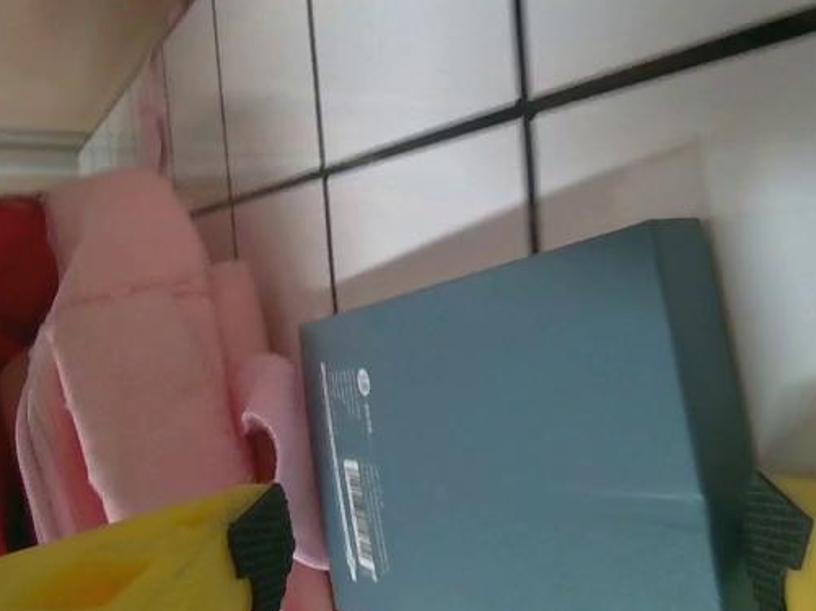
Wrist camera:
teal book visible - Y
